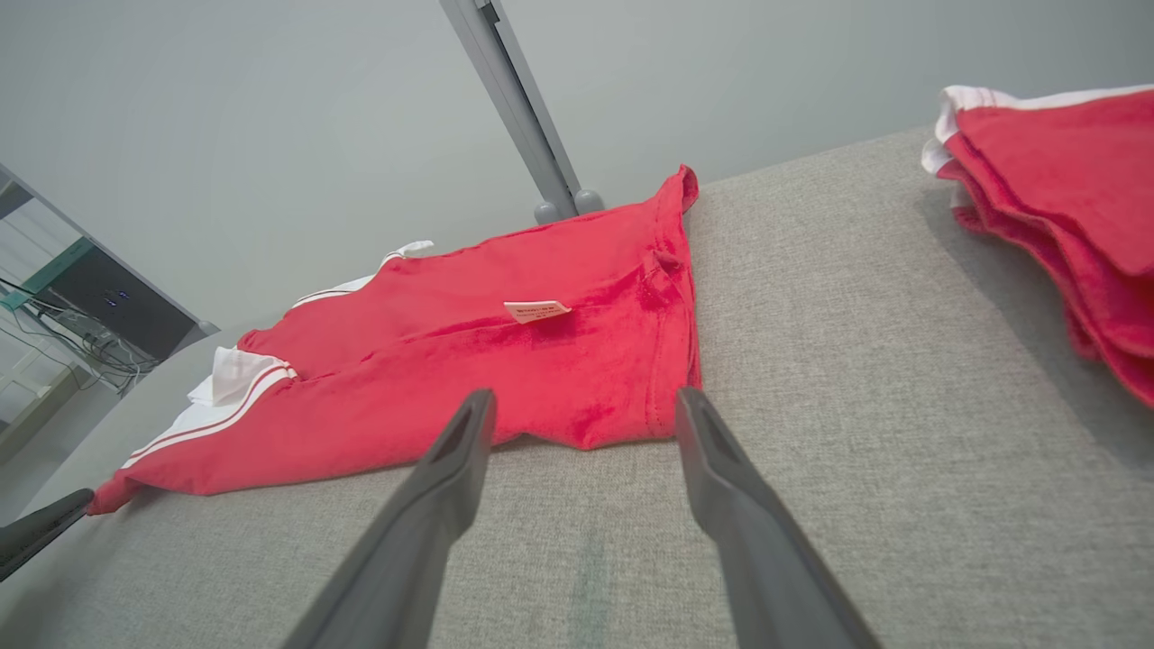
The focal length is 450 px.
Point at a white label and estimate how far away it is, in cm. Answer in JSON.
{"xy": [535, 312], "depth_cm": 22.4}
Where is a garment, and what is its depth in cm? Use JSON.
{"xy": [542, 360], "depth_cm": 22.1}
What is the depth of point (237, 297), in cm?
97.5
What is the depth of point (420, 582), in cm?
6.6
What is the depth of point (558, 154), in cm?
62.6
